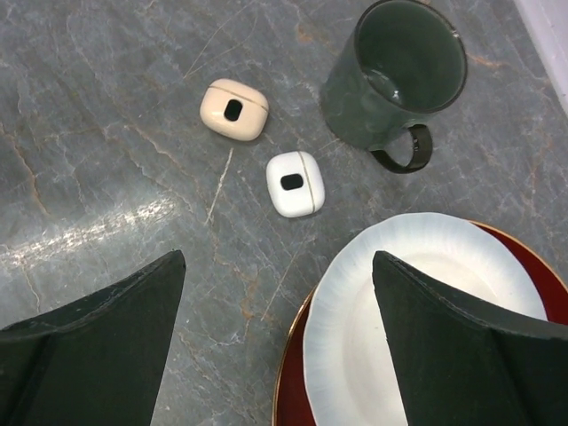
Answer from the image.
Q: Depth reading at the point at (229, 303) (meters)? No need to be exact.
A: 0.27m
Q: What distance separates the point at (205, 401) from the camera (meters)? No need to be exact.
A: 0.26m
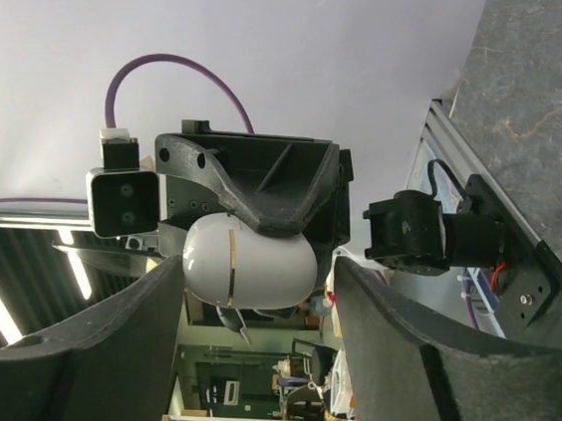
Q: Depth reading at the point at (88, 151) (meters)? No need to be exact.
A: 0.74m
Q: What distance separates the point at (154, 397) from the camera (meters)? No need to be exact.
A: 0.10m
